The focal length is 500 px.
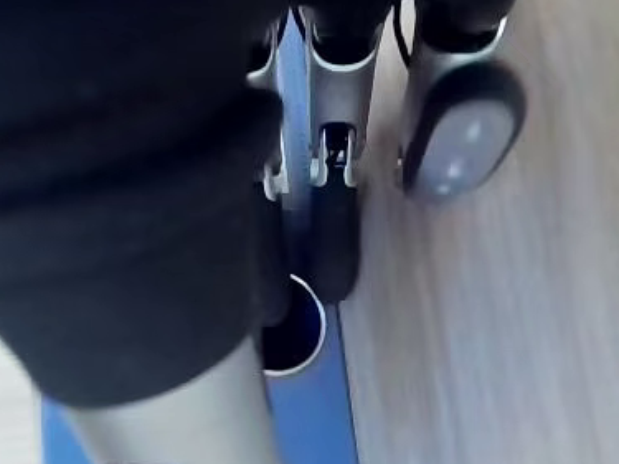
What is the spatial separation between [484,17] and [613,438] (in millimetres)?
78

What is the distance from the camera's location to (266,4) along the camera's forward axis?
59 mm

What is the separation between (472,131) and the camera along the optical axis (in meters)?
0.109

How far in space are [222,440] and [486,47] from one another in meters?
0.089

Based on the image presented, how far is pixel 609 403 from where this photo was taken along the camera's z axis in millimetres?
94

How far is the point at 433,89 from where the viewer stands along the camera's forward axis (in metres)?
0.108

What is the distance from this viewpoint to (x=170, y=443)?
0.057 meters

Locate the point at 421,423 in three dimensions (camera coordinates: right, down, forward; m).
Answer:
(0.028, 0.048, 0.124)

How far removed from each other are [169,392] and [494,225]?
7.9cm

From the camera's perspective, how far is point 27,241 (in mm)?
46

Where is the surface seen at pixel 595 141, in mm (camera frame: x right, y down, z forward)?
(51, -16, 98)

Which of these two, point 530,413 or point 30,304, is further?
point 530,413

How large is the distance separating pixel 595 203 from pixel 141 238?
84mm

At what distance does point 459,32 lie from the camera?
10.1 centimetres

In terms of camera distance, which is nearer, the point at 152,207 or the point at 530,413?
the point at 152,207

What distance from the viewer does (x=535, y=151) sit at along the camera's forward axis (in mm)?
104

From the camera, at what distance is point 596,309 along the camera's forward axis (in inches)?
3.78

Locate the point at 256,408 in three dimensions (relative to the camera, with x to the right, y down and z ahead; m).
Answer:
(-0.007, 0.024, 0.065)

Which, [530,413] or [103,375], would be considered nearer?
[103,375]
